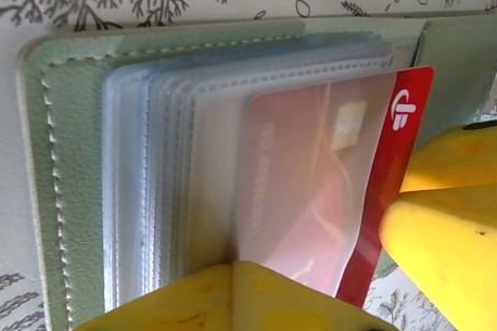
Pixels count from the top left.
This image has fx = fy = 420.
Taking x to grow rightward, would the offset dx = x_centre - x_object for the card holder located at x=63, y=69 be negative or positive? positive
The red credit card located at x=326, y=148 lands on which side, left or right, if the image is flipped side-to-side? left
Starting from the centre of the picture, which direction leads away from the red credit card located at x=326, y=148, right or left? left
